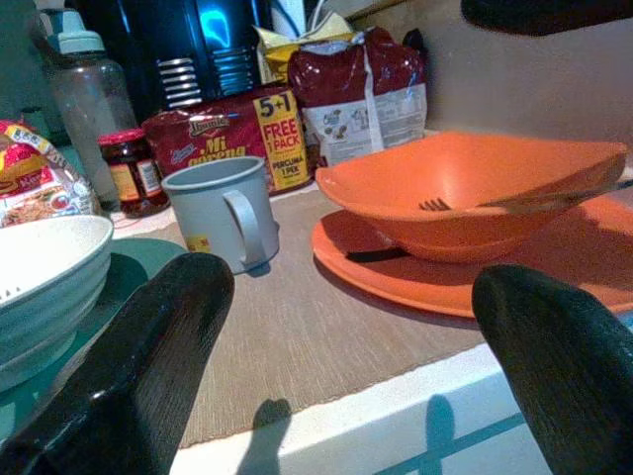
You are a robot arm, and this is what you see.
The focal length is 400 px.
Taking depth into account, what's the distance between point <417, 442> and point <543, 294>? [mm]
Around 143mm.

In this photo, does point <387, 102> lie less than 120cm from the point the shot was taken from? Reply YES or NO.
YES

